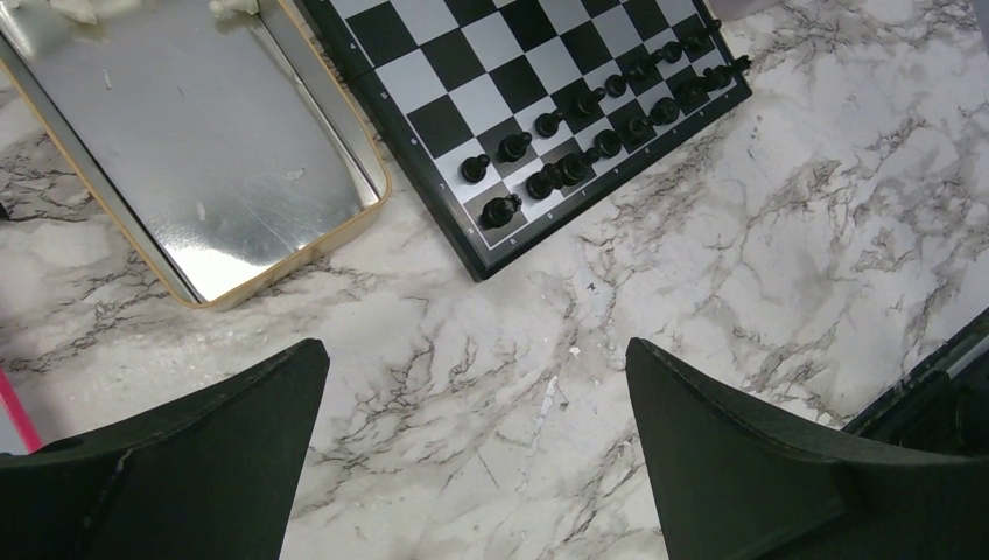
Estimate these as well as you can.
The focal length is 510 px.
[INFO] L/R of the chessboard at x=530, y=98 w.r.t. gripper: right
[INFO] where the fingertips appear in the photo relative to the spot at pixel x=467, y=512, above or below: above
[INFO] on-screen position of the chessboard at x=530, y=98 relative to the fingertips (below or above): above
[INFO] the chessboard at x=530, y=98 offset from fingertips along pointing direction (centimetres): 23
